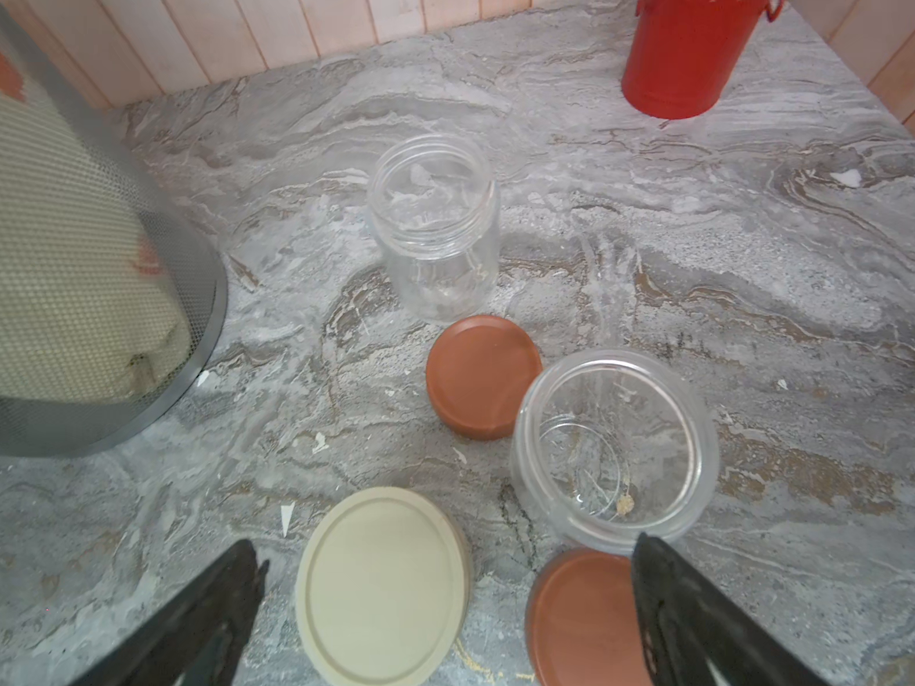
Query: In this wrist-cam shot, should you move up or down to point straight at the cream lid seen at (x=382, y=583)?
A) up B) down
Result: B)
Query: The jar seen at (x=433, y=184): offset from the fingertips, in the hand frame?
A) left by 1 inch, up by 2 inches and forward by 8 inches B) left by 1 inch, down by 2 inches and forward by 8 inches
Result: A)
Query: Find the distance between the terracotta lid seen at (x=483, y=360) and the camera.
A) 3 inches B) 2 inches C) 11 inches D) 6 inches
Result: C)
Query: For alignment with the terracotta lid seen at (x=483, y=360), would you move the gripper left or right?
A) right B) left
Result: A)
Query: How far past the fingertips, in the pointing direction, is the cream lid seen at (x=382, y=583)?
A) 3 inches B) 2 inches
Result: B)
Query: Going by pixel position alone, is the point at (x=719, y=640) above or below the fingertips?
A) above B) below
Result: B)
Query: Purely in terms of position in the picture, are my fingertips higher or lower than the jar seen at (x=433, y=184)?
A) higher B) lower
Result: B)
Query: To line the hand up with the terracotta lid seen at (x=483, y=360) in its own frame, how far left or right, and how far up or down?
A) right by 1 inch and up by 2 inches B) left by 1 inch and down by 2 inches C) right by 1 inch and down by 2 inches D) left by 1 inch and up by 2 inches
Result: C)
